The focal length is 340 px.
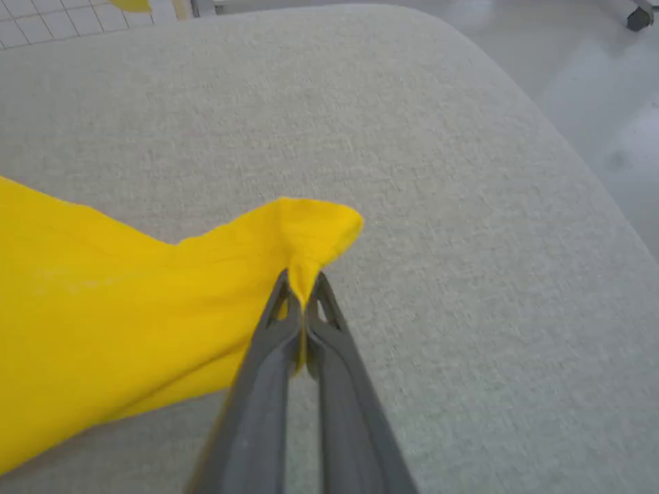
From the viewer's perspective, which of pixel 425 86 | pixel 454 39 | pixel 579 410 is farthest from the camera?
pixel 454 39

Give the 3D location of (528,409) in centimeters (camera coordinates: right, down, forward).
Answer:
(7.6, 6.3, 13.8)

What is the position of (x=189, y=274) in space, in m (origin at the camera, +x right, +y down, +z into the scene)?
(-0.057, 0.011, 0.135)

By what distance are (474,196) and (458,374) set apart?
91 mm

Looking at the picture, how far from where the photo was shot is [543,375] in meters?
0.15

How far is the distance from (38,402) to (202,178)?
11.3cm

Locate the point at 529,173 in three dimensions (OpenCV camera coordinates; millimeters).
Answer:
(110, -41, 199)

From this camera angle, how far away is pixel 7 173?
0.15m

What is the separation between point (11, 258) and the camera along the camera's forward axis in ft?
0.42

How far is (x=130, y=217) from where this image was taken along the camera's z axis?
147mm

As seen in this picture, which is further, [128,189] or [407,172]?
[407,172]

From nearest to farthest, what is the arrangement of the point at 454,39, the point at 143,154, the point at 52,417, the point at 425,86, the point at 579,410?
the point at 52,417
the point at 579,410
the point at 143,154
the point at 425,86
the point at 454,39

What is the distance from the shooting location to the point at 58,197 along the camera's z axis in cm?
14.8

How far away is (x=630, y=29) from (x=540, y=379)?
1280mm

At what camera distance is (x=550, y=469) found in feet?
0.42

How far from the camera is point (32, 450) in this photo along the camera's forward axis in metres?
0.10

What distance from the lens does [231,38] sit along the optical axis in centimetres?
23.2

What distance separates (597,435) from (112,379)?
7.25 inches

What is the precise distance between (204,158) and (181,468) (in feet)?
0.45

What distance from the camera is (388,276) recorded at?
0.15 m

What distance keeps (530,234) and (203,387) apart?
0.17 m

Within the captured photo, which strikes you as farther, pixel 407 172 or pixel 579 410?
pixel 407 172

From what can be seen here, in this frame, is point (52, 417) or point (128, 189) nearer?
point (52, 417)
